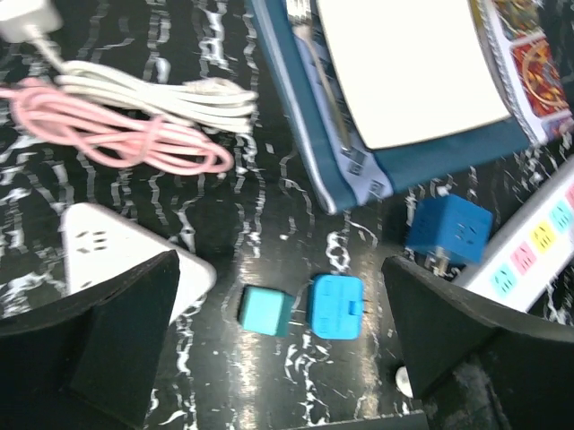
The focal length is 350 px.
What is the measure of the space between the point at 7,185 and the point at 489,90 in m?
0.53

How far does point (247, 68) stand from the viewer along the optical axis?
0.38 m

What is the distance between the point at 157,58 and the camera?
1.152 feet

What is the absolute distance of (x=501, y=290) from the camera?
1.326ft

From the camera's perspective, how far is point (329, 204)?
0.37 metres

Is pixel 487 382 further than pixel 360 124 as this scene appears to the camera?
No

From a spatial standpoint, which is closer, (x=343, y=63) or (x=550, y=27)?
(x=343, y=63)

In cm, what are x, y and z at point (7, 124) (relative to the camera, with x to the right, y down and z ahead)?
(-25.1, -8.3, 30.9)

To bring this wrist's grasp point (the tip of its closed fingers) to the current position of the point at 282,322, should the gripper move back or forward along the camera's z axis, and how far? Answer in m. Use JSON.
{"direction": "forward", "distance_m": 0.185}

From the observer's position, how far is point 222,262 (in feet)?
1.15

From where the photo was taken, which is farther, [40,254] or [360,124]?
[360,124]

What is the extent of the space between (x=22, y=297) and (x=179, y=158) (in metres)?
0.18

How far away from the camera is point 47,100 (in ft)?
0.91

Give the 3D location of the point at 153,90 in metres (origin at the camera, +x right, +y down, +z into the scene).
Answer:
(-0.121, -0.116, 0.314)

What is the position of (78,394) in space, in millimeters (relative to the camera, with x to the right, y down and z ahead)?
(-46, 39, 76)

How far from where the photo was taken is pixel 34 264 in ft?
1.00

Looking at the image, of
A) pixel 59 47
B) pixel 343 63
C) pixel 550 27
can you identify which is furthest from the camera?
pixel 550 27

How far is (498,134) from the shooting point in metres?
0.46

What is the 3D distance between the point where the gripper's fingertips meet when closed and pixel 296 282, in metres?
0.23

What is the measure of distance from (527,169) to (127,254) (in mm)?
505

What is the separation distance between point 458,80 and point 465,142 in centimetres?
7.7

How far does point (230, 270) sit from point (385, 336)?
19.0cm

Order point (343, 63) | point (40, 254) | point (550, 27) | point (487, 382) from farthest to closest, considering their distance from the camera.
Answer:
1. point (550, 27)
2. point (343, 63)
3. point (40, 254)
4. point (487, 382)

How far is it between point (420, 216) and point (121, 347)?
362mm

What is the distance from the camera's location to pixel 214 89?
1.057ft

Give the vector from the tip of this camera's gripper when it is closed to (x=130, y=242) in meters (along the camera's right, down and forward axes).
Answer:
(-0.130, 0.001, 0.142)

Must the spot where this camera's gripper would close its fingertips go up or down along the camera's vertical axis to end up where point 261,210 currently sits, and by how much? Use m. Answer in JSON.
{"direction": "up", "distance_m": 0.028}
